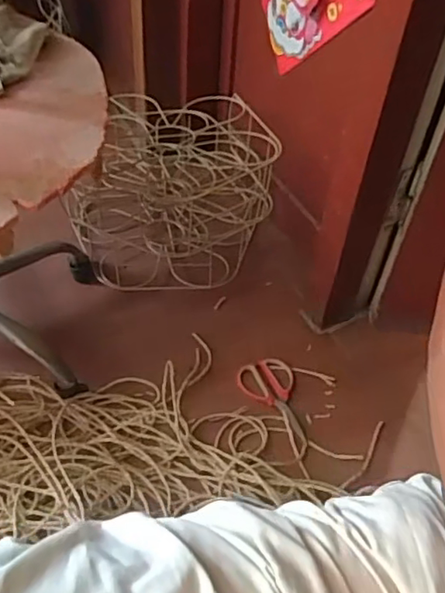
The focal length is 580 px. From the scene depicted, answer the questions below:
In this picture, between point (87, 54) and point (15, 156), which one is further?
point (87, 54)

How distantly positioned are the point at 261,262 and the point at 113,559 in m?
0.890

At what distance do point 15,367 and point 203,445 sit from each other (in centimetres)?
35.2

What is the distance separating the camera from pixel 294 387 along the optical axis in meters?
0.934

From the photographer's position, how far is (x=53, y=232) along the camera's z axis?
107.0 cm

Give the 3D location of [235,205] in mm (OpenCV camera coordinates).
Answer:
(21, -168, 1128)

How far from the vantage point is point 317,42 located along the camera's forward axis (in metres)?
0.967

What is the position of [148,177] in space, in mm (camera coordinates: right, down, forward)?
(-146, -225, 1140)

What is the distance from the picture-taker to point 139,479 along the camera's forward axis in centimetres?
79.2

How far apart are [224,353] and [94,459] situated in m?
0.300

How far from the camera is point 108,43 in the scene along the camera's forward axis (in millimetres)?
1777

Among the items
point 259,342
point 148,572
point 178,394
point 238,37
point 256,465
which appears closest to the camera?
point 148,572

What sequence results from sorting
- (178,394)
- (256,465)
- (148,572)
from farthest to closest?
(178,394), (256,465), (148,572)

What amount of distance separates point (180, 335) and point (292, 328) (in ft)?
0.648

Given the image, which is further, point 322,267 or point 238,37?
point 238,37

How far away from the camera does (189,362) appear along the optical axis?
977 mm

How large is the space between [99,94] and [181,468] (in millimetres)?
509

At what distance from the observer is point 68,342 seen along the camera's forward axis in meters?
0.954

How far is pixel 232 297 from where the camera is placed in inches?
42.16

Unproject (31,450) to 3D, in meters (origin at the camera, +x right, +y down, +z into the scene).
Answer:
(-0.265, 0.215, 0.769)

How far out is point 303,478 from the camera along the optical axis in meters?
0.803

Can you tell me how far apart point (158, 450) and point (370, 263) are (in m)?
0.466

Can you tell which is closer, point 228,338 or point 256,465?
point 256,465
